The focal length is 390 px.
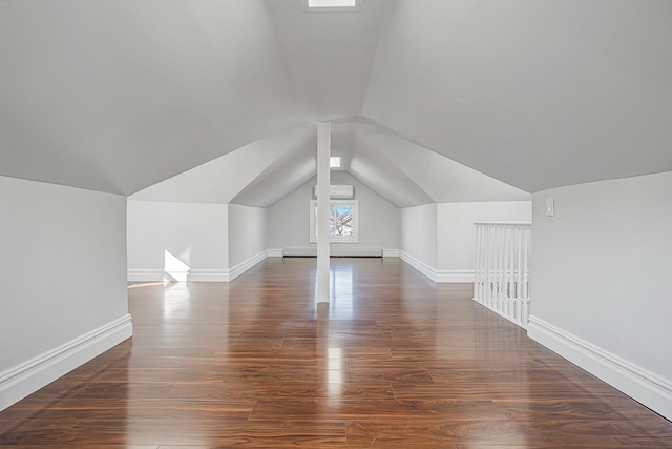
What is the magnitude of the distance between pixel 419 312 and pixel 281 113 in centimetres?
259

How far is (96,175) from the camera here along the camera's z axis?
8.91 ft

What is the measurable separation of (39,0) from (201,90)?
124cm

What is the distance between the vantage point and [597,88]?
1.79 meters

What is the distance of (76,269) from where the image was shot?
9.02 feet

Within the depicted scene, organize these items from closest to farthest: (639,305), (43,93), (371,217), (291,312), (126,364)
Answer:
(43,93)
(639,305)
(126,364)
(291,312)
(371,217)

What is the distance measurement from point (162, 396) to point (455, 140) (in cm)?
291

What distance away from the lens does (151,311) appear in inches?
167

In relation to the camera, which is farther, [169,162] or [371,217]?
[371,217]

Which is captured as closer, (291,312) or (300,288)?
(291,312)

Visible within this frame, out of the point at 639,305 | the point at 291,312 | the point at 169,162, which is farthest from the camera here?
the point at 291,312

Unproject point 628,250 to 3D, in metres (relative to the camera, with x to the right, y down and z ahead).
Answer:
(1.74, 0.16, 2.30)

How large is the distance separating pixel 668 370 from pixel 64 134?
3433 millimetres

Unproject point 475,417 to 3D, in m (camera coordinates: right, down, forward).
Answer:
(0.73, 1.01, 2.03)

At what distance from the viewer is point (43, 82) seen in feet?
5.45

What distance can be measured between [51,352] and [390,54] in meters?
3.02

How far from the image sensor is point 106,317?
3.12 m

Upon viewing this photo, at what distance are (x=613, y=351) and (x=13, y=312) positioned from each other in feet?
11.8

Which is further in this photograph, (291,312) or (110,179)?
(291,312)

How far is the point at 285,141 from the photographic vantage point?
211 inches

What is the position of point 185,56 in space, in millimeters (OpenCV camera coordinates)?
(-826, -921, 2115)

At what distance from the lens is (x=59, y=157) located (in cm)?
224

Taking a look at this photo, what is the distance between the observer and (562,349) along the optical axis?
290 cm
